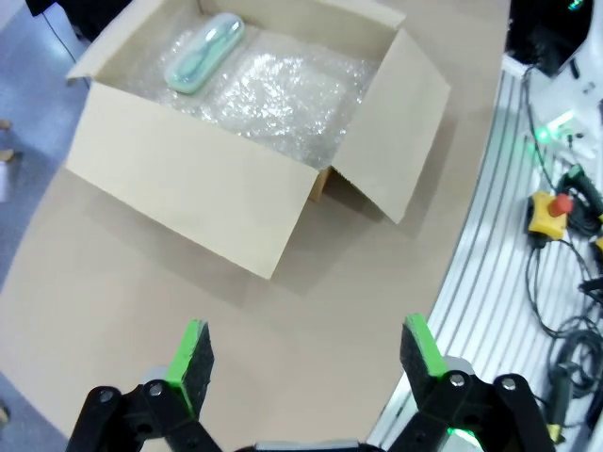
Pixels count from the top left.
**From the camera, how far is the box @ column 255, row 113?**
Roughly 46.6 cm from the viewpoint.

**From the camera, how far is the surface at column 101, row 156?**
Roughly 38.5 cm from the viewpoint.

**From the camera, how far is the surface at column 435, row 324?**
Roughly 55.0 cm from the viewpoint.

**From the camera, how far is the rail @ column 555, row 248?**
Roughly 59.2 cm from the viewpoint.

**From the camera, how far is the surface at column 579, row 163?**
Roughly 62.8 cm from the viewpoint.

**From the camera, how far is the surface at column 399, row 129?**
Roughly 39.0 cm from the viewpoint.

